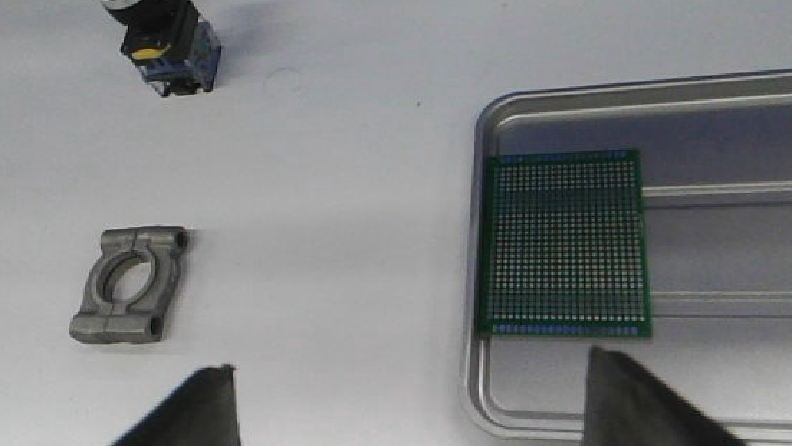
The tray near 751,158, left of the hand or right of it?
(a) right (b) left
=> (a) right
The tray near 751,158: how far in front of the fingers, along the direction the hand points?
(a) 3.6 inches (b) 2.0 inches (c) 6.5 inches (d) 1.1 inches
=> (c) 6.5 inches
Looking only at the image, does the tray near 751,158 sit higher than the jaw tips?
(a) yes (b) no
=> (a) yes
